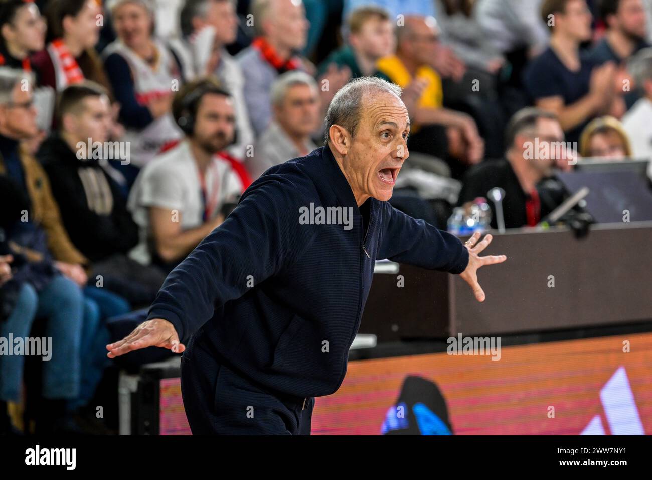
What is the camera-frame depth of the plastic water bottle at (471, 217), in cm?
914.1
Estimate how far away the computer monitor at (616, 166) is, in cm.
996.9
